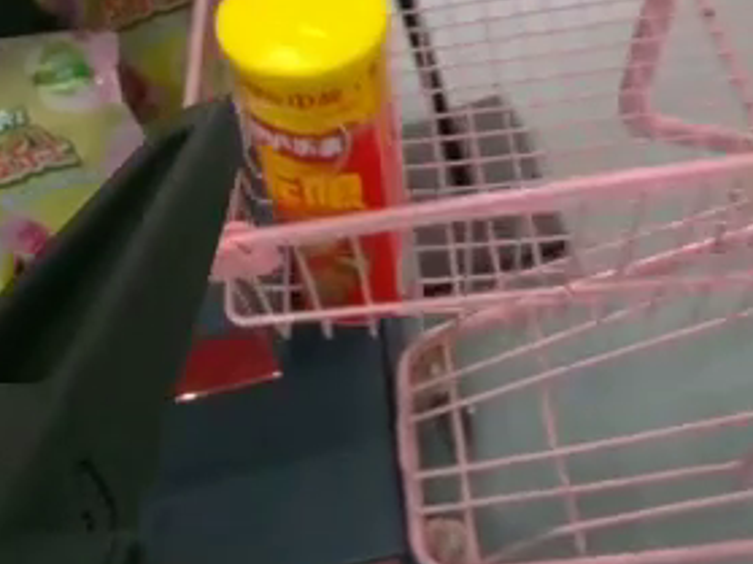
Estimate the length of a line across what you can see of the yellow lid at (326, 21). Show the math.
True size: about 7.0 cm
Edges: (217, 21), (387, 21)
Apparent size = 387 - 217 = 170 px
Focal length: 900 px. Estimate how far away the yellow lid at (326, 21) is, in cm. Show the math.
Distance from the camera = focal length * true size / apparent size = 900 * 7.0 / 170 = 37.1 cm
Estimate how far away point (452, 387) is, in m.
1.015
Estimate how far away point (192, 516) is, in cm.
96.7
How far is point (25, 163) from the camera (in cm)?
59.6
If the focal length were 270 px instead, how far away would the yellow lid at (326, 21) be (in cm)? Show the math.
Distance from the camera = focal length * true size / apparent size = 270 * 7.0 / 170 = 11.1 cm
